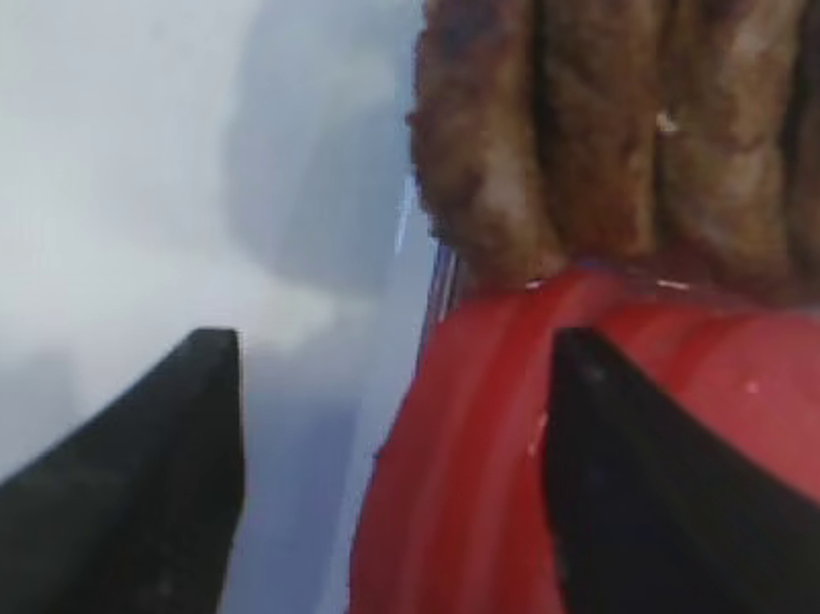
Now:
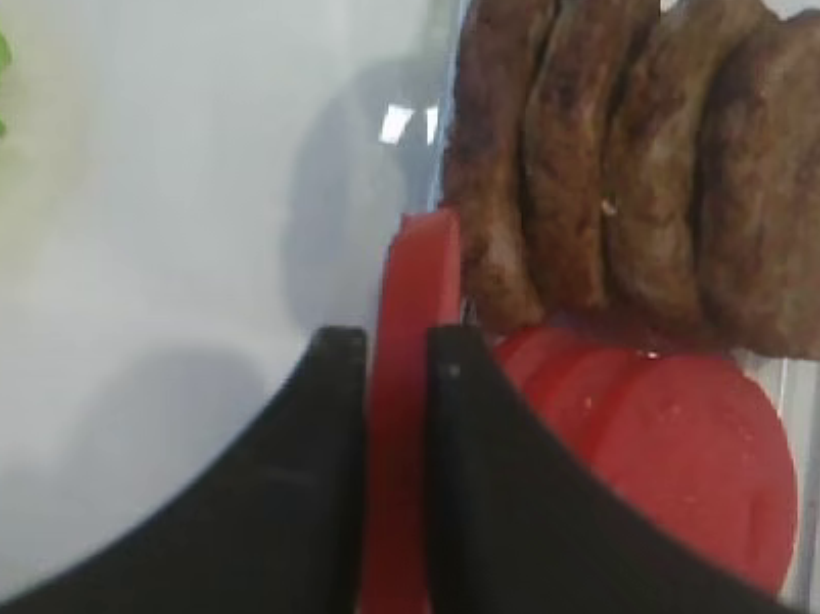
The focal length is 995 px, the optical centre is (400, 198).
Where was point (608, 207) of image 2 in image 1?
[666, 122]
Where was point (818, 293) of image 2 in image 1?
out of view
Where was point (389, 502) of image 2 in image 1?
moved
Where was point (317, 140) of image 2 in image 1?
[284, 12]
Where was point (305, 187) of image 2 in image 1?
[267, 75]
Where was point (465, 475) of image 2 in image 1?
on the gripper
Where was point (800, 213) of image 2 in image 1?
out of view
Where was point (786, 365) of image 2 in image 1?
out of view
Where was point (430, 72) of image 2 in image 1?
out of view
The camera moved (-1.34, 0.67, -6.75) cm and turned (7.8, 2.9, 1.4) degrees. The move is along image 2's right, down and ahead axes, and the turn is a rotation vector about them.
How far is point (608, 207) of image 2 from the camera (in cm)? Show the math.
Same point in image 1: (666, 122)
Lens distortion: small
Corrected for the turn = (666, 122) rotated by (-7.8, -2.9, -1.4) degrees = (612, 252)
Disparity in y = 252 − 207 = 45 px
Pixels from centre = 252 − 198 = 54 px
Depth = (focal length × move down − pixels from centre × move ahead) ÷ disparity = (995 × 0.67 − 54 × (-6.75)) ÷ 45 = (666.65 − (-364.5)) ÷ 45 = 1031.15 ÷ 45 = 22.9 cm
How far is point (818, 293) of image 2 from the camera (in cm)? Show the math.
Same point in image 1: out of view, so can't triangulate
Depth ≈ 26.3 cm
